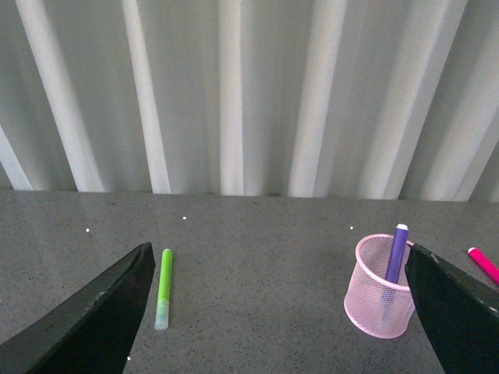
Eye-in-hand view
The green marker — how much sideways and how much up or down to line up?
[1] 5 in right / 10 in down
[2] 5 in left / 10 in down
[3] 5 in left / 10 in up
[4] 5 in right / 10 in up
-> 2
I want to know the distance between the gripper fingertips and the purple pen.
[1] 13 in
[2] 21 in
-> 1
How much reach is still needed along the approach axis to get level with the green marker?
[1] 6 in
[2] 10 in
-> 2
